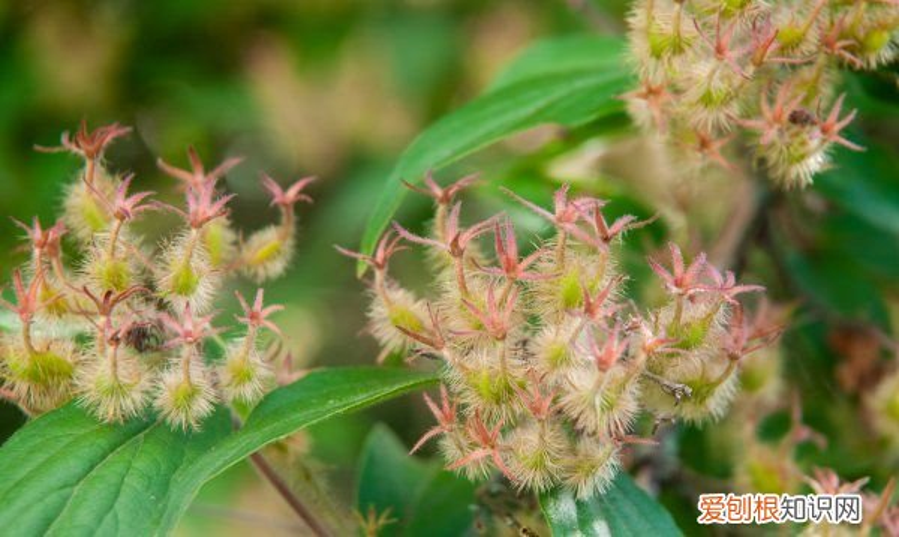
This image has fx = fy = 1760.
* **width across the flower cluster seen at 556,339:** 4.6 cm
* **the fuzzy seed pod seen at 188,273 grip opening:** 0.7 cm
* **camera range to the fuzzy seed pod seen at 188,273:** 22.7 cm
